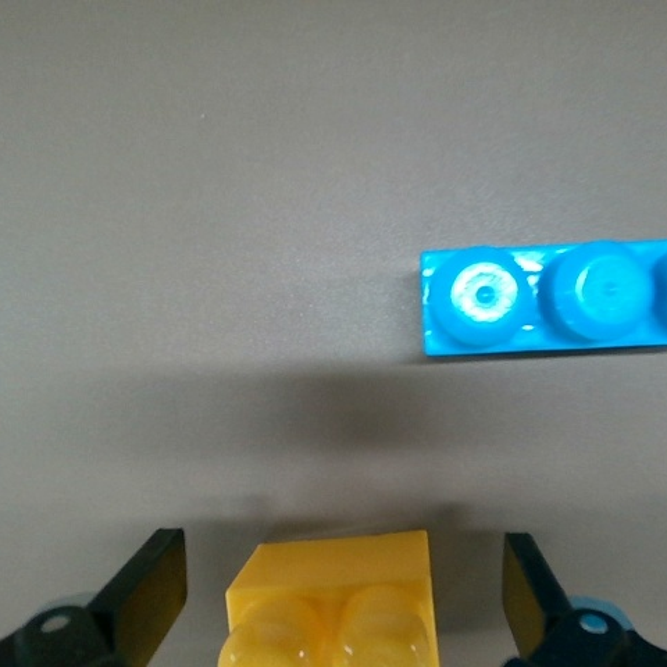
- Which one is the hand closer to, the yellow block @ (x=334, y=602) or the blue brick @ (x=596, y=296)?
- The yellow block
